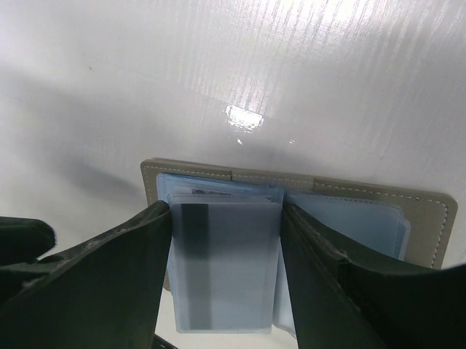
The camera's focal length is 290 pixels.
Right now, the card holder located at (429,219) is 93 millimetres from the gripper tips.
